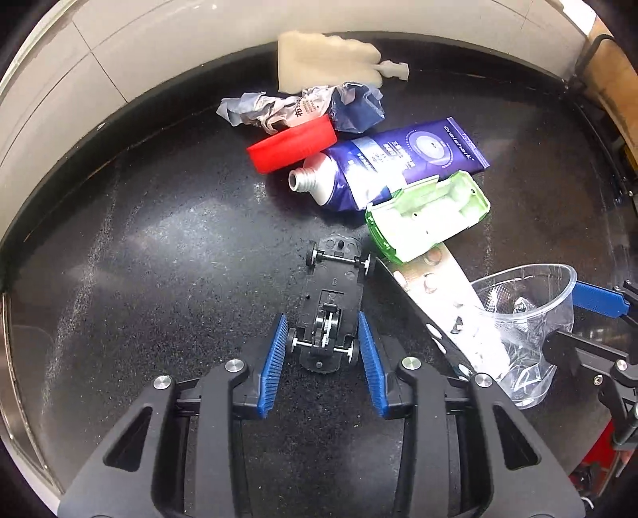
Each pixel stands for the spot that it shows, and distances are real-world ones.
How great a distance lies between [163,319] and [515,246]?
25.1cm

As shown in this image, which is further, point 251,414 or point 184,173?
point 184,173

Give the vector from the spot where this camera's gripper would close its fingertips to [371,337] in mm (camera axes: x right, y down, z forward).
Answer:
(23, -2, -33)

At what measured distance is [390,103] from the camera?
0.169 m

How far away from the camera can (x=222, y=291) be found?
13.4cm

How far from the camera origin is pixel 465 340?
0.402ft

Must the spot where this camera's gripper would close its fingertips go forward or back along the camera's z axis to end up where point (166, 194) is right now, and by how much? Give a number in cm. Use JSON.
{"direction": "forward", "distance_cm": 2.1}

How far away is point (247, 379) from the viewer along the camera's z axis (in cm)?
7.4

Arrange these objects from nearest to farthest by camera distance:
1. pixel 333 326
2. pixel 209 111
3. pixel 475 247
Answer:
pixel 333 326
pixel 475 247
pixel 209 111

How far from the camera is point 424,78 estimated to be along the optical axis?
7.10 inches

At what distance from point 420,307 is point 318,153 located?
10.3 cm

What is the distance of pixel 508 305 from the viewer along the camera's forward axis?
12.9 centimetres

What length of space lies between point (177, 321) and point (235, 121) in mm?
147

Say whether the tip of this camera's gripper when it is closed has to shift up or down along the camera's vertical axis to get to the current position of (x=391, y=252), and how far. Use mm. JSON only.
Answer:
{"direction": "up", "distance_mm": 37}

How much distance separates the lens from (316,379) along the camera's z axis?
0.122m

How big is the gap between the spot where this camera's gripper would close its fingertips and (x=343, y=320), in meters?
0.017

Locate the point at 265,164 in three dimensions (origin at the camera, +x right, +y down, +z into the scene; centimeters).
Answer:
(-2.8, -5.0, 12.2)

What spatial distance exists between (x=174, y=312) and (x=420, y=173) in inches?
6.97

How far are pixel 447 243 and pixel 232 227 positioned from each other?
0.136 metres

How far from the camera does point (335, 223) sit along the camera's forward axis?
143mm

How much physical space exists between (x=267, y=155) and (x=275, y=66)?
0.110 meters

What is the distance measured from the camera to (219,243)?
141mm

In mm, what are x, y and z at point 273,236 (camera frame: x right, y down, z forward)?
(-26, -13, 142)

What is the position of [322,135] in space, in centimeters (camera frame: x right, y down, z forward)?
(0.2, -6.6, 12.0)

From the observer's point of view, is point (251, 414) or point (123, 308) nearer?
point (251, 414)

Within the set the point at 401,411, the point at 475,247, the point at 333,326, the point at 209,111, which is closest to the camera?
the point at 401,411

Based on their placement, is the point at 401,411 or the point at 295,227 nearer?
the point at 401,411
